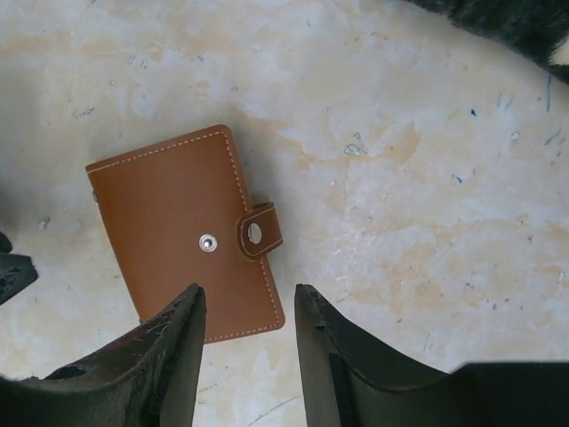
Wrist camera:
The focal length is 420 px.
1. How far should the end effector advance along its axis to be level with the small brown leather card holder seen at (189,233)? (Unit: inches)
2.0 in more.
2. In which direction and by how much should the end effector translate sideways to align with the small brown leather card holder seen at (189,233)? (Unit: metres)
Maybe 0.032 m left.
